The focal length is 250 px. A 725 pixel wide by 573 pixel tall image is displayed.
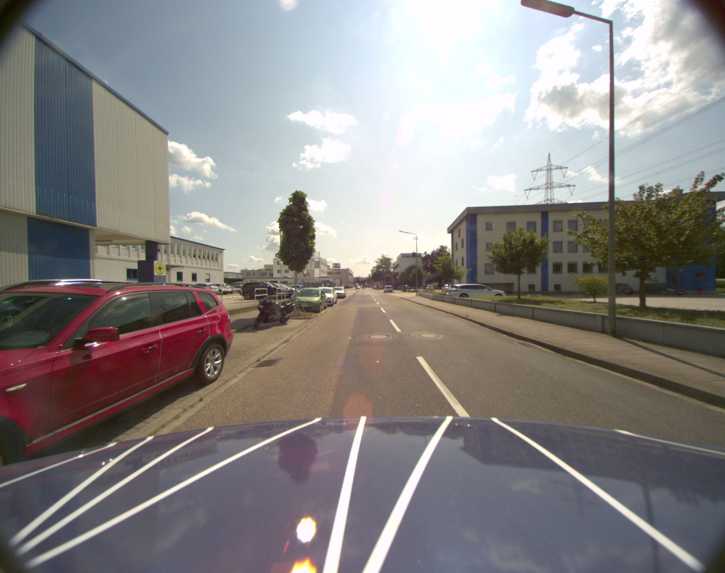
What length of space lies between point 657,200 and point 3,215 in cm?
2219

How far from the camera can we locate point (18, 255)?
29.1ft

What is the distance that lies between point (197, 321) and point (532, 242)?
1531 cm

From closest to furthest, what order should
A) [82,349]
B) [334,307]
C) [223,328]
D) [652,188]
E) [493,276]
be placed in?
[82,349]
[223,328]
[652,188]
[334,307]
[493,276]

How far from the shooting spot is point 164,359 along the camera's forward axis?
3.24 m

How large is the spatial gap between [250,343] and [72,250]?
9.52 m

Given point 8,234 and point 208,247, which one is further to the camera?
point 208,247

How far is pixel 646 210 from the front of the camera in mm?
8150

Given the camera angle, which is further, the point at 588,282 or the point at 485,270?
the point at 485,270

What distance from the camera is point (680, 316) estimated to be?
5458 millimetres

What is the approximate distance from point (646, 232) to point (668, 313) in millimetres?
4571

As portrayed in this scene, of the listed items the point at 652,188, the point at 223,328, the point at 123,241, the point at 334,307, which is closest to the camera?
the point at 223,328

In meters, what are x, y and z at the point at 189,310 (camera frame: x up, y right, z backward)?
(-0.33, -2.73, -3.97)

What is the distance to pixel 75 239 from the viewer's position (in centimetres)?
1059

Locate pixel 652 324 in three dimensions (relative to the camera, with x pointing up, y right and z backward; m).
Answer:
(-0.83, 6.78, -5.99)

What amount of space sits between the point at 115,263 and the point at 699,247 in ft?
133

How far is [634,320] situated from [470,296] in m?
10.2

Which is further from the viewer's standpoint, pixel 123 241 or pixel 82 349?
pixel 123 241

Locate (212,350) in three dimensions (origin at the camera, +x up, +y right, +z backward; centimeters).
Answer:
(-109, -270, -453)

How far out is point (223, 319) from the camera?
16.1ft

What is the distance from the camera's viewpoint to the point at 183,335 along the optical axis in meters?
3.65

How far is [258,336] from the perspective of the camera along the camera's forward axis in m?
8.65

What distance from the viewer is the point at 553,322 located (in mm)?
8095
